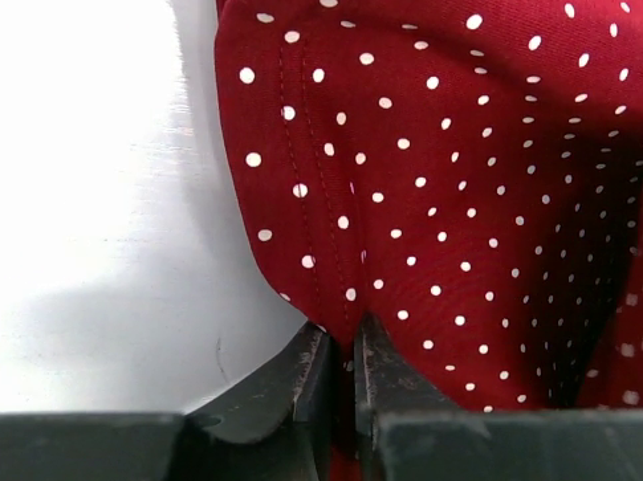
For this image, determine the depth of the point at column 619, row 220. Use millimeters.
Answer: around 163 millimeters
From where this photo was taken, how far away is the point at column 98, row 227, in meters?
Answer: around 0.110 meters
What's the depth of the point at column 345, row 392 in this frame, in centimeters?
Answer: around 12.8 centimeters
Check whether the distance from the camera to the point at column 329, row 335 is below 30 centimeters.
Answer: yep
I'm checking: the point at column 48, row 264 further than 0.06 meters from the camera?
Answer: yep
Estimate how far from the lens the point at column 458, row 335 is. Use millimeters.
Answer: around 145 millimeters
